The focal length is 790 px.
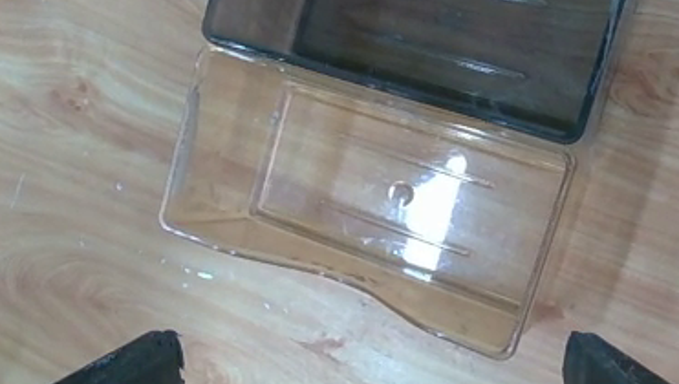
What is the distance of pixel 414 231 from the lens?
0.361m

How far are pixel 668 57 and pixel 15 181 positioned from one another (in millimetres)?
353

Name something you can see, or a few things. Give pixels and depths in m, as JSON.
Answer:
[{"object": "organiser", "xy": [401, 52], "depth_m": 0.365}]

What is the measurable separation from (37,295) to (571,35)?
0.320m

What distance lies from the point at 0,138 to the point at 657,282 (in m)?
0.363

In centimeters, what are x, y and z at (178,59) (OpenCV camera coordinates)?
(-8.1, -6.7, 41.6)

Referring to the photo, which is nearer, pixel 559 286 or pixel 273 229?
pixel 559 286

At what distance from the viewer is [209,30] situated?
32.9cm

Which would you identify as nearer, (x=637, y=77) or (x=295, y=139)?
(x=637, y=77)

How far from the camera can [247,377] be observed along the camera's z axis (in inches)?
15.61

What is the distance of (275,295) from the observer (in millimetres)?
391

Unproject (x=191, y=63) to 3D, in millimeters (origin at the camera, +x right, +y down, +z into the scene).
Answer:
(-74, -65, 413)

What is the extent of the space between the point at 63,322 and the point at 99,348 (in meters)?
0.028

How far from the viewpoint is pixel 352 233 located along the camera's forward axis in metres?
0.373

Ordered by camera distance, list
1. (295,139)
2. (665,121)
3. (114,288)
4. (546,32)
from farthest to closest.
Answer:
1. (114,288)
2. (295,139)
3. (546,32)
4. (665,121)

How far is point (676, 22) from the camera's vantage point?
1.035 ft

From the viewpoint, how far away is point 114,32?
0.434 metres

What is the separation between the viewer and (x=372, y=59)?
0.371 meters
